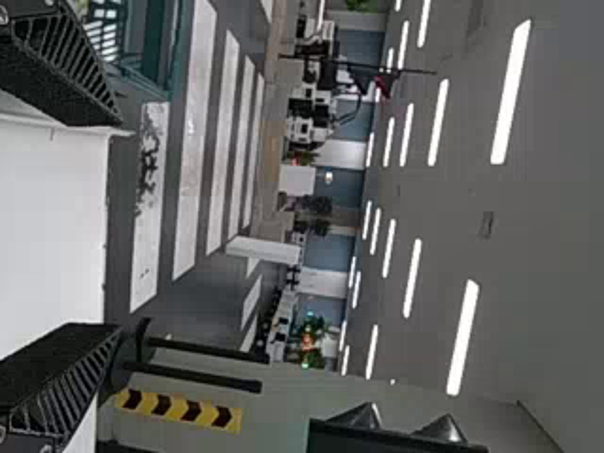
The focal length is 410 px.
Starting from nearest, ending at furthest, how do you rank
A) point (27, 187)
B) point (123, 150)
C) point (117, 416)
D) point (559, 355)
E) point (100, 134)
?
point (27, 187), point (100, 134), point (123, 150), point (117, 416), point (559, 355)

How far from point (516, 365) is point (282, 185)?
6.363m

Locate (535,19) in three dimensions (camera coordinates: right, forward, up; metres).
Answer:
(1.982, 3.661, 1.773)

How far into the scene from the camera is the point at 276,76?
640.7 cm

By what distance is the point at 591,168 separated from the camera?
104.91 inches

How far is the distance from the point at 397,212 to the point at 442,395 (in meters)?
5.843

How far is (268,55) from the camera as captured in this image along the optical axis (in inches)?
239.71

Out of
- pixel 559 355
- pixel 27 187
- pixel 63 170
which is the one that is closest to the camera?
pixel 27 187

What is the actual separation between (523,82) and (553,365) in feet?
7.767

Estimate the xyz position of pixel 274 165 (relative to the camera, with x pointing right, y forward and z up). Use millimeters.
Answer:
(-532, 7721, 1160)

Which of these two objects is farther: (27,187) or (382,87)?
(382,87)

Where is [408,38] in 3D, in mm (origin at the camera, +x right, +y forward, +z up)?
(2394, 9482, 4271)

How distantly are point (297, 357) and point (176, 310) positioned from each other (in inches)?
303.36

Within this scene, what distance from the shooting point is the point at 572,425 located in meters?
2.505

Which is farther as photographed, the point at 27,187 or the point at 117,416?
the point at 117,416

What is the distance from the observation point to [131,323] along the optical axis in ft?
8.331

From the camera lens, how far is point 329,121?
398.27 inches

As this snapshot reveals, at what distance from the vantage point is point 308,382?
9.742ft

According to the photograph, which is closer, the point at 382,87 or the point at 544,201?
the point at 544,201

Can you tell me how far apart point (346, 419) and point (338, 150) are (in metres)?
11.021

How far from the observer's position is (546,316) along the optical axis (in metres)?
2.917

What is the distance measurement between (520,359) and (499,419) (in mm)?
547

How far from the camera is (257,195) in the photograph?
6.835m
